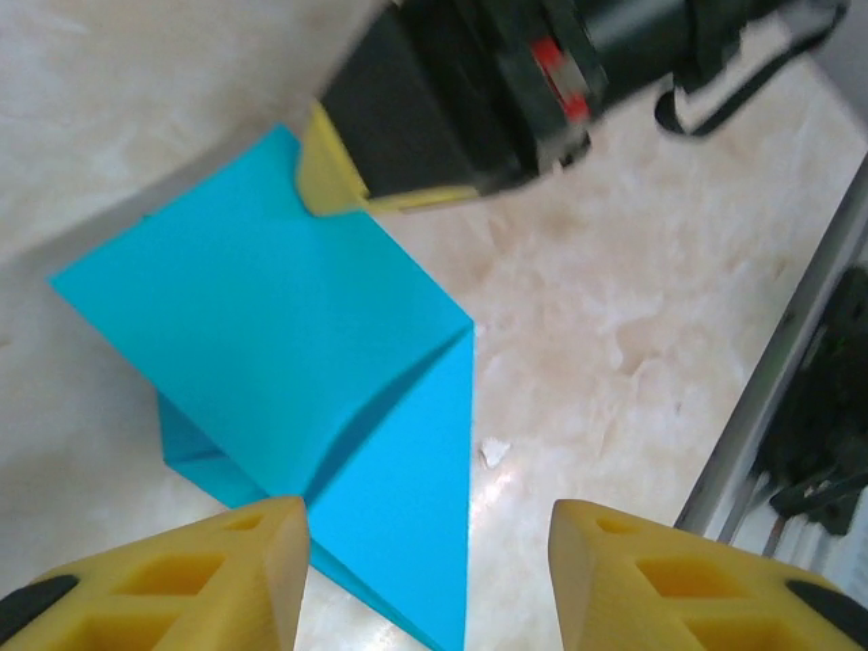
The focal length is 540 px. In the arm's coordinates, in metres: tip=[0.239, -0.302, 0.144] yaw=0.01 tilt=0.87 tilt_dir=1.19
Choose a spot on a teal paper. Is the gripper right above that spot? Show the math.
Teal paper: pixel (305, 358)
Where the gripper would land: (317, 517)
Error right in the image ≈ -0.006 m
Error up in the image ≈ 0.051 m
Image right, in the arm's axes = (cos(yaw), sin(yaw)) = (cos(0.01), sin(0.01)) = (1.000, 0.010)
Image up, in the arm's axes = (-sin(yaw), cos(yaw)) = (-0.010, 1.000)
Move = error right * image right + error up * image up = -0.006 * (1.000, 0.010) + 0.051 * (-0.010, 1.000) = (-0.007, 0.051) m
New position = tip + move = (0.239, -0.302) + (-0.007, 0.051) = (0.232, -0.251) m
Distance to move = sqrt((-0.007)^2 + 0.051^2) = 0.051 m
Lined up (within 0.02 m)? 0.051 >= 0.02, so no
